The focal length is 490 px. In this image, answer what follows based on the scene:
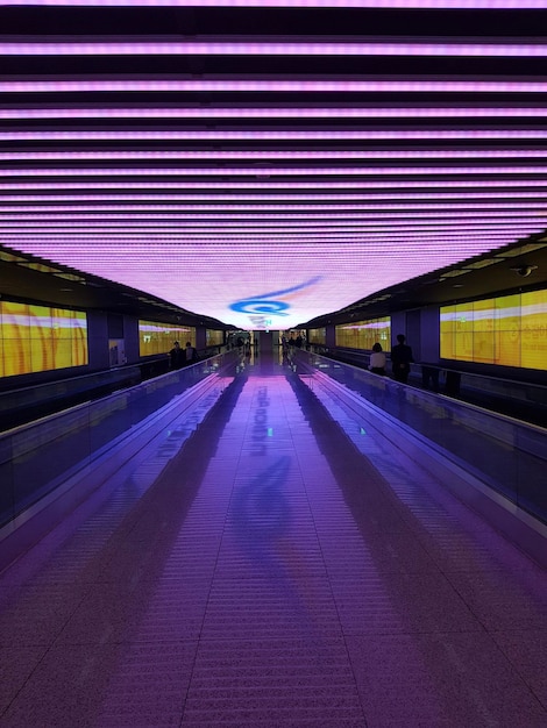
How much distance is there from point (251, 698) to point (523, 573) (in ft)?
7.21

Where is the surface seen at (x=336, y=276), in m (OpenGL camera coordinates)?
(1.60, 2.21, -12.25)

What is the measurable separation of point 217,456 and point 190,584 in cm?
379

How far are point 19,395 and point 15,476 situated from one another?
9576mm

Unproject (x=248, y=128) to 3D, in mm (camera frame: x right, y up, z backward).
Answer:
(-206, 1940, -4000)

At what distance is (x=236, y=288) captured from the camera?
15297 millimetres

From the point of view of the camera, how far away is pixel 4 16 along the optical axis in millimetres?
2697

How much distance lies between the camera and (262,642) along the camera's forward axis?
9.18ft

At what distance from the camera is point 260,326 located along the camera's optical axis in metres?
47.1

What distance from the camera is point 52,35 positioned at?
112 inches

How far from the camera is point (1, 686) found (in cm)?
244

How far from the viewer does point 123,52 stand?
2922mm

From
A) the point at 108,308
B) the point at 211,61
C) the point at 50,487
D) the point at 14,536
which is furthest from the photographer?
the point at 108,308

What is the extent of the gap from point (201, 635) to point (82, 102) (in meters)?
3.76

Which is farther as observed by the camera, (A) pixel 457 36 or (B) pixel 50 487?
(B) pixel 50 487

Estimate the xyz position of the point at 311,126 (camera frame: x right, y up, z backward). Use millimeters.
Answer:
(312, 1963, -4008)

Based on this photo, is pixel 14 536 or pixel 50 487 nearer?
pixel 14 536

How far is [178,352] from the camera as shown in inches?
770

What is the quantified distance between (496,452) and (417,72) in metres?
3.39

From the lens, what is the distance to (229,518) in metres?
4.76

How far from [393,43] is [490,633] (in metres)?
3.51

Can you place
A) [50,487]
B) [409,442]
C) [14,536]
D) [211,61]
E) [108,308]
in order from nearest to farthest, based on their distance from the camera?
[211,61] < [14,536] < [50,487] < [409,442] < [108,308]

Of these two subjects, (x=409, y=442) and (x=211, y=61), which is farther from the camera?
(x=409, y=442)
